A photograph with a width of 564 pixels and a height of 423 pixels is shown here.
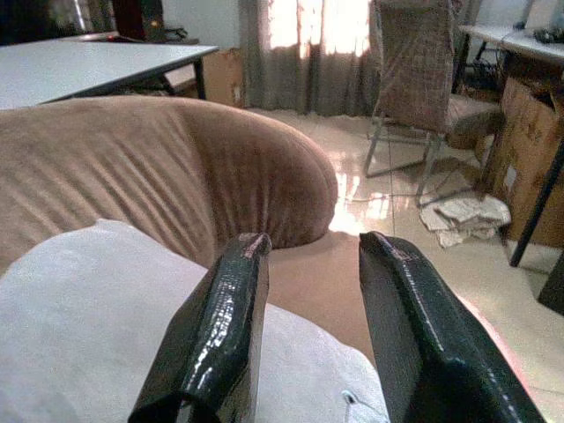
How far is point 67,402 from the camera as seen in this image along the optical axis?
0.688 feet

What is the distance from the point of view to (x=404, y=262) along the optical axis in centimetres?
7.8

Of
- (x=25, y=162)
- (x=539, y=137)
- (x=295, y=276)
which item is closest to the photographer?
(x=25, y=162)

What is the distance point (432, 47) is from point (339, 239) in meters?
0.900

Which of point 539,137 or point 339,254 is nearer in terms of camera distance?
point 339,254

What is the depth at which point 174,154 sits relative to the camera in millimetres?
635

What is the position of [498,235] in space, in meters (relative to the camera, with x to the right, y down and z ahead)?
(0.832, 0.099, 1.398)

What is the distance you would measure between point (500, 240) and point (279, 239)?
103.7 centimetres

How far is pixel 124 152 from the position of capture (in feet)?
1.845

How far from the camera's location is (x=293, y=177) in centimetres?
73.0

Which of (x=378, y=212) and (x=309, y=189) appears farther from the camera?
(x=378, y=212)

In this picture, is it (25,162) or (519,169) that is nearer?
(25,162)

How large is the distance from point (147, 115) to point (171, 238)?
0.218 metres

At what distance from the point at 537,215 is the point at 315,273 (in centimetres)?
87.4

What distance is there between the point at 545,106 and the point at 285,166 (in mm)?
1063

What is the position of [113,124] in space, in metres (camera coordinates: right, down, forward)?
(-0.271, -0.136, 0.571)

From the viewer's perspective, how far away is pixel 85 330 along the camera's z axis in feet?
0.824

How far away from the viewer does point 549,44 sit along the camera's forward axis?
1.315m

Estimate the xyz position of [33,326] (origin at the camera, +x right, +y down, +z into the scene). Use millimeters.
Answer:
(-169, 78, 243)

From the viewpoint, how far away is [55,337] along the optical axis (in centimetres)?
24.0

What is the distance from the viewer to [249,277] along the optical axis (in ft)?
0.239

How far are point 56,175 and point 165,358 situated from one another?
19.23 inches

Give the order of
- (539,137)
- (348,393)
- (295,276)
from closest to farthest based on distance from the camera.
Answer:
(348,393)
(295,276)
(539,137)
